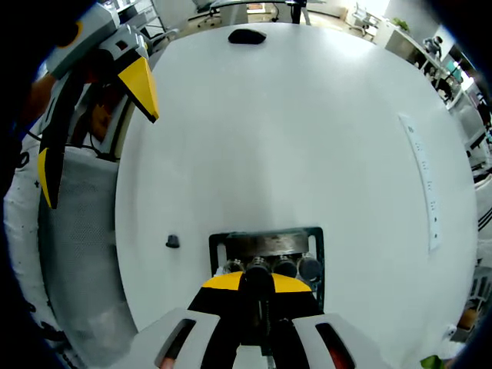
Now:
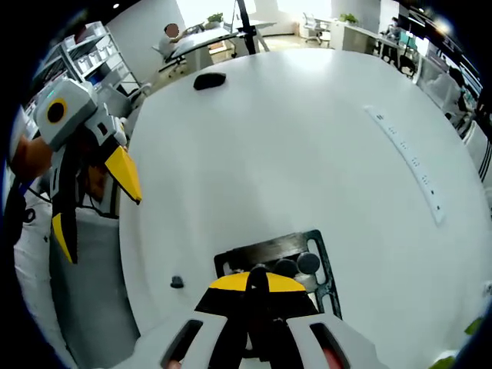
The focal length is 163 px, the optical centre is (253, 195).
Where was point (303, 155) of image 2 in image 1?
[329, 140]
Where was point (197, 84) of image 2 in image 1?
[232, 37]
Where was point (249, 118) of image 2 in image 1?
[282, 85]
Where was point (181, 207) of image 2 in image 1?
[190, 160]
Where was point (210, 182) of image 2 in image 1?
[227, 141]
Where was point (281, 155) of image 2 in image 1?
[308, 133]
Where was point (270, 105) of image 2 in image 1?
[307, 79]
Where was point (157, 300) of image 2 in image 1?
[146, 256]
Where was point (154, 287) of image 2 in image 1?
[145, 241]
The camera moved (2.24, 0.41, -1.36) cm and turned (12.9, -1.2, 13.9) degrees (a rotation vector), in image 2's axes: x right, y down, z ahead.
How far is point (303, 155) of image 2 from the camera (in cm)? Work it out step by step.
Match in image 1: (329, 140)
Lens distortion: too large to triangulate
Estimated depth: about 23.6 cm
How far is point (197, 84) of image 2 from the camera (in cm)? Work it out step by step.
Match in image 1: (232, 37)
Lens distortion: too large to triangulate
Estimated depth: about 35.2 cm
